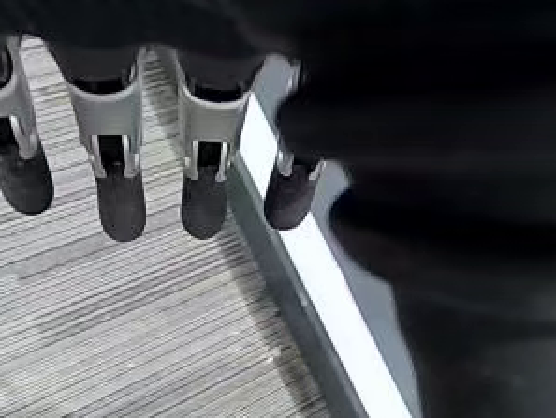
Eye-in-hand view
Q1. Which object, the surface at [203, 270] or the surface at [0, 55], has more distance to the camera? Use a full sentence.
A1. Of the two, the surface at [203, 270] and the surface at [0, 55], the farther is the surface at [203, 270].

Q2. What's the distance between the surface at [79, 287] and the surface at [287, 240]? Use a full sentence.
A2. The actual distance between the surface at [79, 287] and the surface at [287, 240] is close to 0.211 m.

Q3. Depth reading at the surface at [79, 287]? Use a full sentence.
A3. The camera is separated from the surface at [79, 287] by 0.560 m.

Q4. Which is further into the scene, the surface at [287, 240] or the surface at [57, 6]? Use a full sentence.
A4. In terms of distance to the camera, between the surface at [287, 240] and the surface at [57, 6] the larger belongs to the surface at [287, 240].

